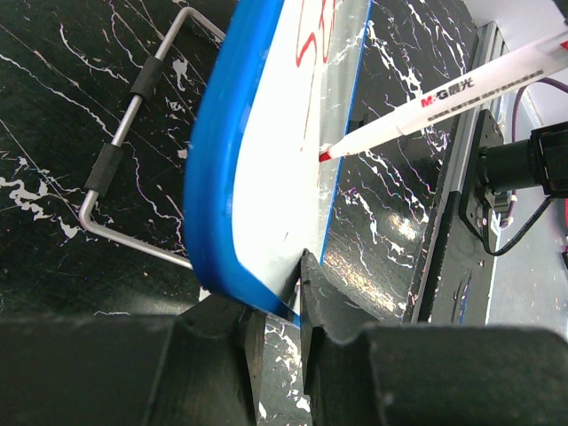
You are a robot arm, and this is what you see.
<question>From where this photo was taken, how far away is the spot at pixel x=46, y=164 (centimeters)?</question>
<answer>about 16.9 cm</answer>
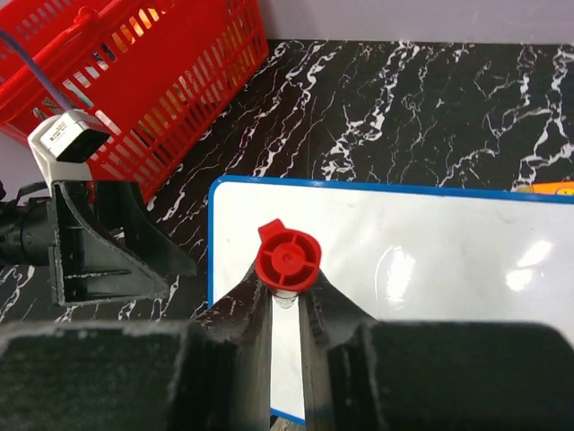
<question>From where this photo was taken, how far away is the red marker at x=288, y=256 (centimeters)?</question>
<answer>about 9.3 cm</answer>
